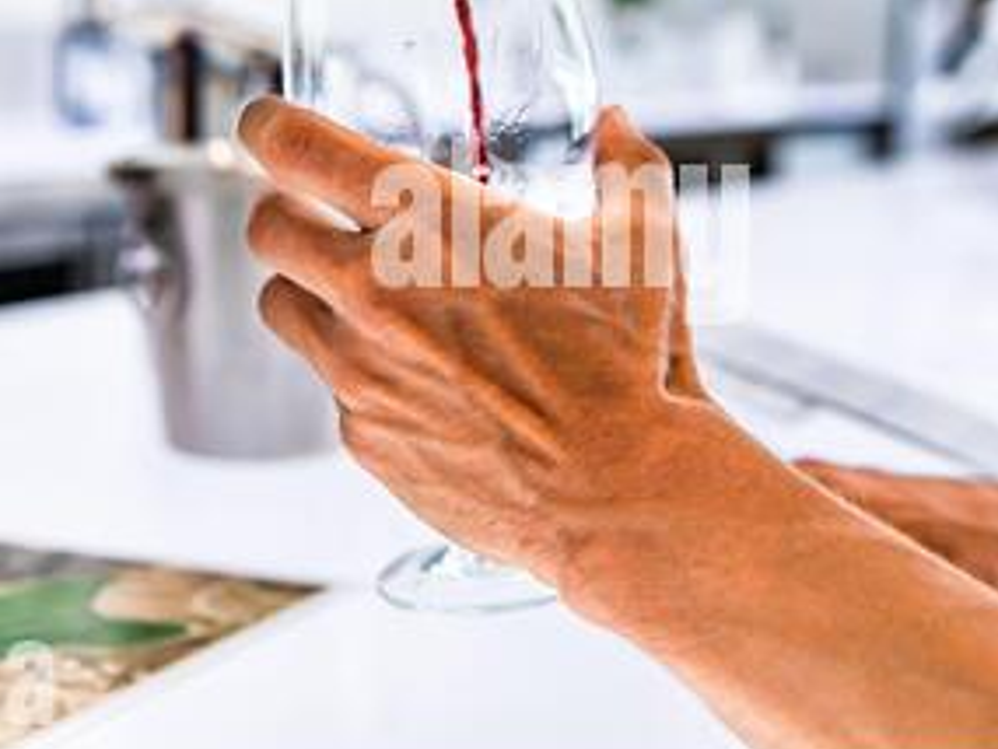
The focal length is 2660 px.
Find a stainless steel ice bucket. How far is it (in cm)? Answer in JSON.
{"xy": [215, 313], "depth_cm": 124.5}
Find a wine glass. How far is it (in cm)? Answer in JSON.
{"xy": [449, 75], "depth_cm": 87.1}
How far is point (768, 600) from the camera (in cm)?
74.6
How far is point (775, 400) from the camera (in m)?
1.308
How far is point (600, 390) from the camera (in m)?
0.762
